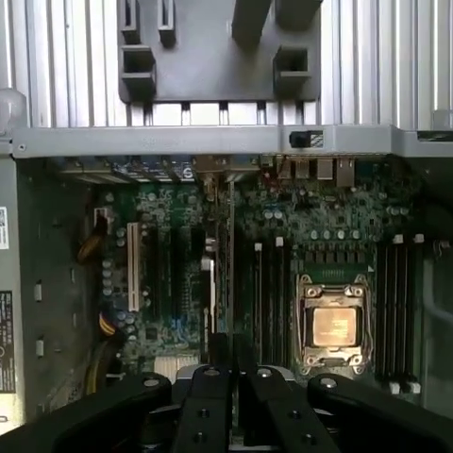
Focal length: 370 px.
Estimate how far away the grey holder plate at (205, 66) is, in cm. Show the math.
Physical size ≈ 20.0 cm
Edges: (119, 51), (319, 51)
Size in the image = 319 − 119 = 200 px
Distance from the camera = focal length × physical size ÷ size in the image = 370 × 20.0 ÷ 200 = 37.0 cm
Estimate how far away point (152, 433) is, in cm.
9.7
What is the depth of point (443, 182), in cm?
30.4
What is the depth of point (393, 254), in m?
0.368
